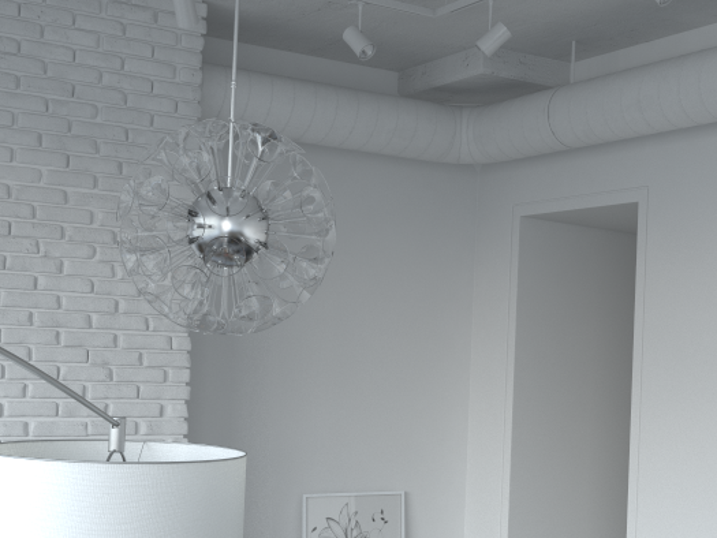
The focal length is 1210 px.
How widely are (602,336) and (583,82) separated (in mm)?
1837

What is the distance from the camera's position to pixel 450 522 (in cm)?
690

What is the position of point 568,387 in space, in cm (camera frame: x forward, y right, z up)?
(687, 121, -68)

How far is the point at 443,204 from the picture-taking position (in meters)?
6.96

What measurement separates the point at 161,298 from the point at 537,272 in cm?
408

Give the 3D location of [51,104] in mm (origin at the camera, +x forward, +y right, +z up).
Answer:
(5237, -1300, 695)

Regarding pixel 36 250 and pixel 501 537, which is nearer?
pixel 36 250

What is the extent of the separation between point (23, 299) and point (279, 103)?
158 centimetres

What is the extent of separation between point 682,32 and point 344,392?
255cm

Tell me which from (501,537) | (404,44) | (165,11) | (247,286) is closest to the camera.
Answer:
(247,286)

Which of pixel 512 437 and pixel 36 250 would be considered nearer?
pixel 36 250

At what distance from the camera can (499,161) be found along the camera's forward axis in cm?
647

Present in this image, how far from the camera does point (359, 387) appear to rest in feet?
21.8

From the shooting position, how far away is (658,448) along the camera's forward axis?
5.66 meters

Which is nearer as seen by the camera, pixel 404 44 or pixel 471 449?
pixel 404 44

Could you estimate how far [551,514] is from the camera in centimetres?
677

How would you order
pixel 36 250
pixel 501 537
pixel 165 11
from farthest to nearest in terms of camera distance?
pixel 501 537, pixel 165 11, pixel 36 250

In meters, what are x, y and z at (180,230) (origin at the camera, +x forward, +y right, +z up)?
(2.88, -0.42, 0.09)

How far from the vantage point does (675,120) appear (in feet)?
17.2

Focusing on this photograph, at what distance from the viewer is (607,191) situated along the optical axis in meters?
6.13

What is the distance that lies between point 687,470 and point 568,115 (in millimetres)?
1753

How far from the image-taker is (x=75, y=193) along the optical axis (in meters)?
5.29

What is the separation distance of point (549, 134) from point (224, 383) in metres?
2.07
